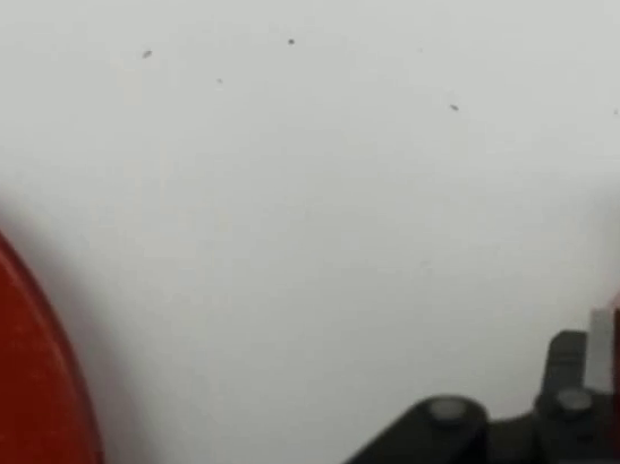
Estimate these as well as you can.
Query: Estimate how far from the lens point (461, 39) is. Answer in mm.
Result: 244 mm or so.
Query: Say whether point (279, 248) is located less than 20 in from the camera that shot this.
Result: Yes.
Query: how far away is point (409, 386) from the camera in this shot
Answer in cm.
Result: Depth: 22.4 cm.
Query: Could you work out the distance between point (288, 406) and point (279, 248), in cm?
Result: roughly 4.4 cm
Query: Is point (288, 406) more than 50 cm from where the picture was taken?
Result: No.
